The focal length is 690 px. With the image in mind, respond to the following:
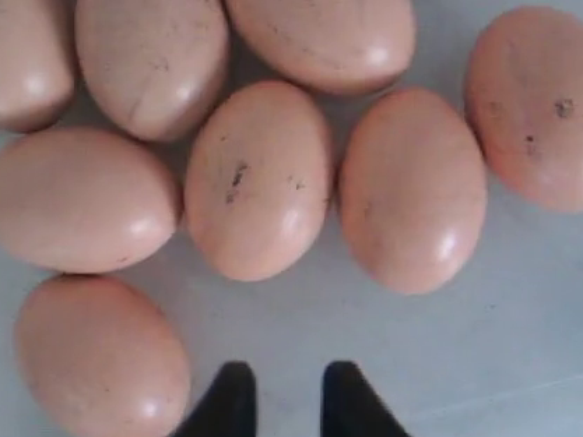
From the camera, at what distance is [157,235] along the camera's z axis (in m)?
0.196

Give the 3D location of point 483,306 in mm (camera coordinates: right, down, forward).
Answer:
(64, 29, 230)

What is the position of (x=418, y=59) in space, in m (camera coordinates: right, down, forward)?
(0.041, -0.051, 0.222)

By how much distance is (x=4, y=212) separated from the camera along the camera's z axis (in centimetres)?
18.9

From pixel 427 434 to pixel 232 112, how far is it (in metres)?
0.128

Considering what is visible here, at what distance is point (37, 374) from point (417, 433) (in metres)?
0.124

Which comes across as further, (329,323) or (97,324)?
(329,323)

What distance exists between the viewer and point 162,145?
208 millimetres

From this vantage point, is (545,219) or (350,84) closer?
(350,84)

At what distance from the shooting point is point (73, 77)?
192mm

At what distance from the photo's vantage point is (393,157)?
186mm

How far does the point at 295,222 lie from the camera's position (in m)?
0.187

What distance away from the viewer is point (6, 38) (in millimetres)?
181

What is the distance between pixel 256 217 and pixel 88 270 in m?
0.052

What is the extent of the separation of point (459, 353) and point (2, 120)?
0.159m

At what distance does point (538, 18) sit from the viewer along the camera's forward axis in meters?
0.186

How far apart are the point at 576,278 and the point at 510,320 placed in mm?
26

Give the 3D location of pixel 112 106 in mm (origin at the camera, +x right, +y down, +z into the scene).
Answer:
(-48, -30, 187)

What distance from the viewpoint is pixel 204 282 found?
0.748ft

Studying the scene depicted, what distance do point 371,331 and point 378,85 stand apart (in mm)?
85
